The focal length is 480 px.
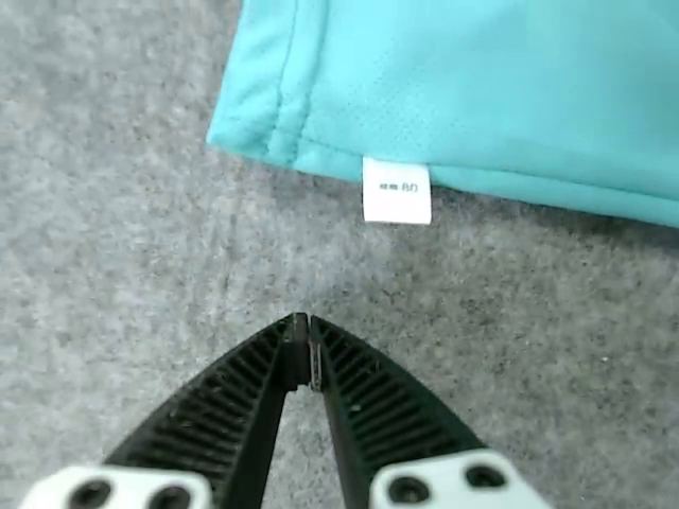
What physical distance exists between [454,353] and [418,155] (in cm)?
5.5

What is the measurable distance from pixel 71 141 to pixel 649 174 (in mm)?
150

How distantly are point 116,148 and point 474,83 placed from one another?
97 millimetres

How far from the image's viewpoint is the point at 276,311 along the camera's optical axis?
0.445 ft

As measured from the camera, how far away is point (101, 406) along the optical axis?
14.4 centimetres

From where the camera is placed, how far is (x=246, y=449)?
8.5cm

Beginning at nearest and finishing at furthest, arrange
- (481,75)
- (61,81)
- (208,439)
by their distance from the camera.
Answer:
(208,439) → (481,75) → (61,81)

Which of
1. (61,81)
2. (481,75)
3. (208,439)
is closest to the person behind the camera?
(208,439)

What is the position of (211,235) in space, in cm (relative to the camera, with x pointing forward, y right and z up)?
(13.5, -3.2, 0.4)

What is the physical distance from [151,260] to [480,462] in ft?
0.331

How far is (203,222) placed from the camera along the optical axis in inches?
5.31

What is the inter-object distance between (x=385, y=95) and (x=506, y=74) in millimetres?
29

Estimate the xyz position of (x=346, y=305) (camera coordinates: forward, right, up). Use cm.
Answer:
(13.4, 0.5, -1.6)

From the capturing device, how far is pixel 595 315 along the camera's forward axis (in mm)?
128

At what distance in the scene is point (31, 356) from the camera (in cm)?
14.4

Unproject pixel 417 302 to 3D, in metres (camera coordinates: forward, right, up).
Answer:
(0.132, 0.025, -0.015)

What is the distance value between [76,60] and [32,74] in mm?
14

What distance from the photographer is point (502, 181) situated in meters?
0.118

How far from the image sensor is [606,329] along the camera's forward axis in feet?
0.419

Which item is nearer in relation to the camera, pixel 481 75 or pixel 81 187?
pixel 481 75

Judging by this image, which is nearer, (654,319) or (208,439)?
(208,439)

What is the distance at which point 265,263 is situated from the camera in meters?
0.134
